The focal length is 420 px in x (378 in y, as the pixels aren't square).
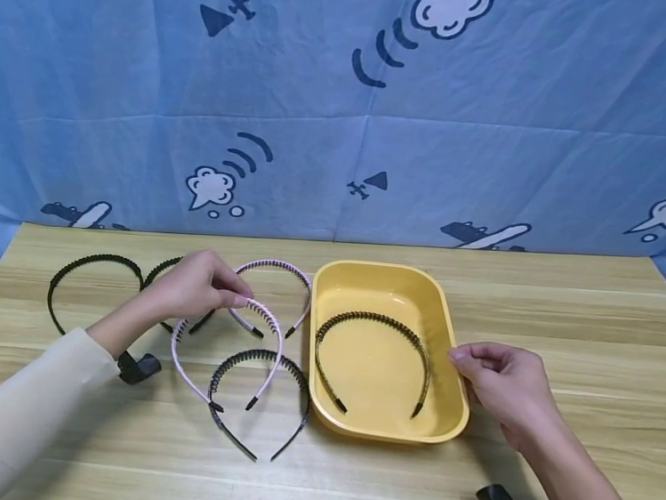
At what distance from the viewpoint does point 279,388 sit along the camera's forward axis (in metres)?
0.53

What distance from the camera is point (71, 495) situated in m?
0.40

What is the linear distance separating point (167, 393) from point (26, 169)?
1.357 feet

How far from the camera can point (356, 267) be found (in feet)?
1.97

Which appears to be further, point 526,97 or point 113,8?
point 526,97

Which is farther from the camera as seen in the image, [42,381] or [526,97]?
[526,97]

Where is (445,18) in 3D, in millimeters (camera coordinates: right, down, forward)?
(107, -255, 466)

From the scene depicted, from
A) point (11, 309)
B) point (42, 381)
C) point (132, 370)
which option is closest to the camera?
point (42, 381)

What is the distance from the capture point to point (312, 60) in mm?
478

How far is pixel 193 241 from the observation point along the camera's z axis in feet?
2.25

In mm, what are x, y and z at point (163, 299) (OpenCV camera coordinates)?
(-165, 55, 392)

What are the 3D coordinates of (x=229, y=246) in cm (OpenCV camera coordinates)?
(-16.9, -0.6, 68.6)

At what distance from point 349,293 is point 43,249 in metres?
0.49

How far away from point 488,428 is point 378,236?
31.3cm

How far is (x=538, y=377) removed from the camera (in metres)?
0.47

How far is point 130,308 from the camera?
0.38m

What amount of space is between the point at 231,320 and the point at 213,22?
40.5cm

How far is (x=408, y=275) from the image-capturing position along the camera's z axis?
1.985ft

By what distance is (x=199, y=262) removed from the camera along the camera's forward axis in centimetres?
43.6

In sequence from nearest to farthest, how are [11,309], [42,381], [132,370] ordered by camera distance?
[42,381] < [132,370] < [11,309]

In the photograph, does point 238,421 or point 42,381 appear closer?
point 42,381

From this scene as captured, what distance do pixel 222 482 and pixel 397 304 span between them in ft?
1.07

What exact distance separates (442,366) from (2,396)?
48.4 centimetres
